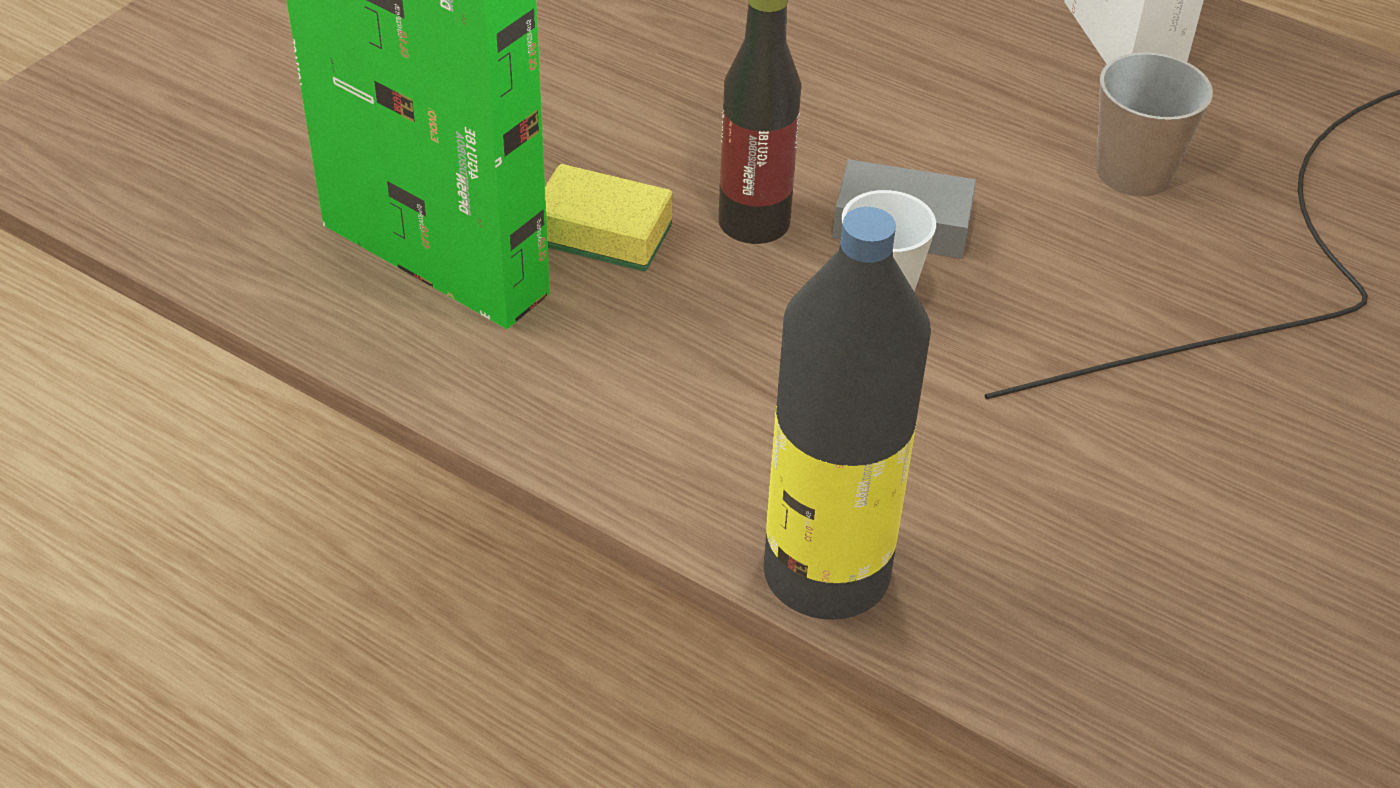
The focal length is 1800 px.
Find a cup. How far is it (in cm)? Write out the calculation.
Position in the image: (1143, 139)
Endpoints: (1108, 186), (1170, 56)
Apparent span = √((1170 - 1108)² + (186 - 56)²) = 144 px
Actual span ≈ 12.0 cm
Distance from the camera = focal length · actual span / apparent span = 1800 · 12.0 / 144 = 150.0 cm
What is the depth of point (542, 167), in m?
1.331
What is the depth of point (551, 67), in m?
1.635
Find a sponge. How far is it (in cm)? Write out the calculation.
Position in the image: (606, 217)
Endpoints: (595, 259), (615, 177)
Apparent span = √((615 - 595)² + (259 - 177)²) = 84 px
Actual span ≈ 7.2 cm
Distance from the camera = focal length · actual span / apparent span = 1800 · 7.2 / 84 = 154.3 cm
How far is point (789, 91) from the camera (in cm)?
137.7
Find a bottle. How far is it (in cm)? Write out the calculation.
Position in the image: (845, 425)
Endpoints: (777, 401), (915, 424)
Apparent span = √((915 - 777)² + (424 - 401)²) = 140 px
Actual span ≈ 8.5 cm
Distance from the camera = focal length · actual span / apparent span = 1800 · 8.5 / 140 = 109.3 cm
